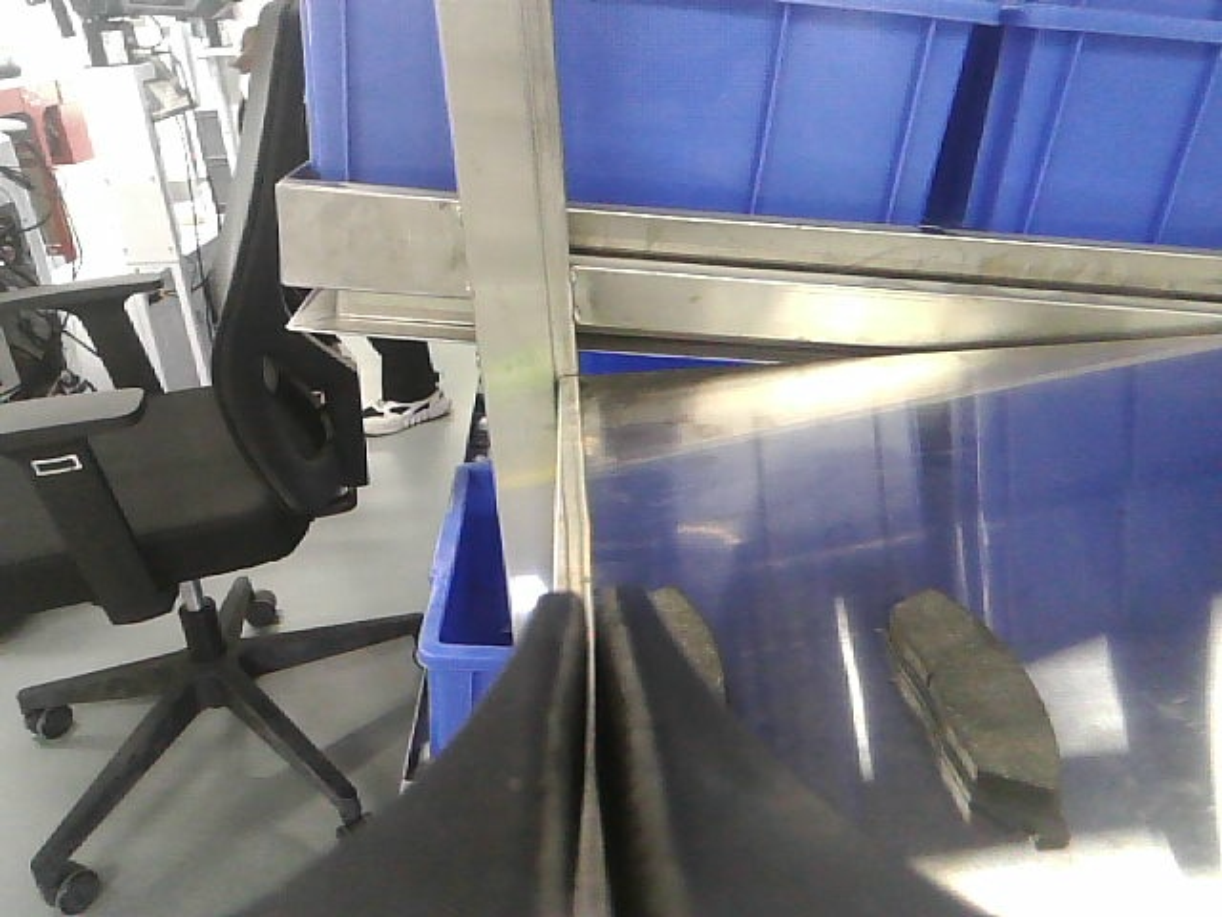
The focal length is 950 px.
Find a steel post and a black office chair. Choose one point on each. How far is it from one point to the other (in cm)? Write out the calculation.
Steel post: pixel (506, 190), depth: about 56.0 cm
Black office chair: pixel (172, 459), depth: about 118.0 cm
Gap across the image: about 49.9 cm
Depth gap = 118.0 - 56.0 = 62.0 cm
Distance = sqrt(gap across the image^2 + depth gap^2) = sqrt(49.9^2 + 62.0^2) = 79.6 cm
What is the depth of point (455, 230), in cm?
61.6
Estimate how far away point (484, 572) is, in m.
0.987
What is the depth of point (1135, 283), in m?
0.659
